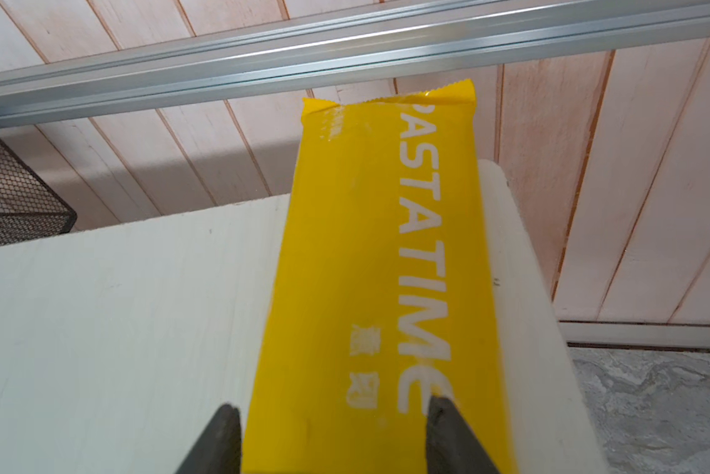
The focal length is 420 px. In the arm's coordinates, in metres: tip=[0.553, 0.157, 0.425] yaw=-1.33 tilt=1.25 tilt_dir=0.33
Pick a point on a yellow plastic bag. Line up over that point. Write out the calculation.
Yellow plastic bag: at (382, 321)
Where the gripper would land: (347, 457)
Offset right in the image ≈ 0.013 m
Offset up in the image ≈ 0.033 m
Image right, in the arm's axes = (cos(yaw), sin(yaw)) = (cos(-1.33), sin(-1.33)) = (0.238, -0.971)
Image up, in the arm's axes = (-sin(yaw), cos(yaw)) = (0.971, 0.238)
Move = offset right × image right + offset up × image up = 0.013 × (0.238, -0.971) + 0.033 × (0.971, 0.238) = (0.035, -0.005) m
Target = tip + move = (0.553, 0.157) + (0.035, -0.005) = (0.588, 0.152) m
Distance to move = √(0.035² + (-0.005)²) = 0.035 m
Lined up to begin with (within 0.02 m)? 0.035 ≥ 0.02, so no
